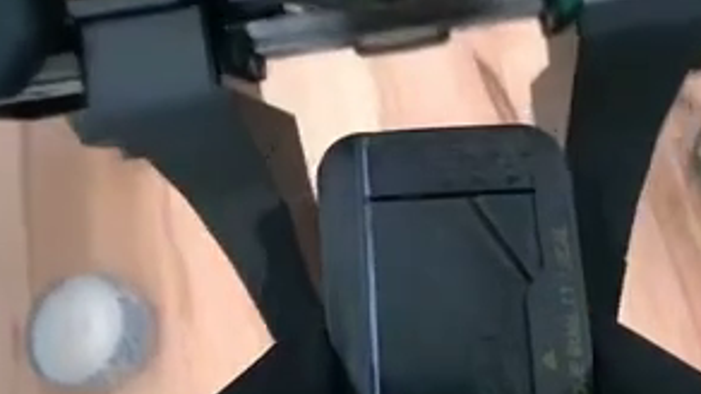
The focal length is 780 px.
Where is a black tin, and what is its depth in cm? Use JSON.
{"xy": [452, 366], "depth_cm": 8.5}
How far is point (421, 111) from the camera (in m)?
0.42
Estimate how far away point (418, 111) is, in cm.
41.7
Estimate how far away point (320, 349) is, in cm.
8.8
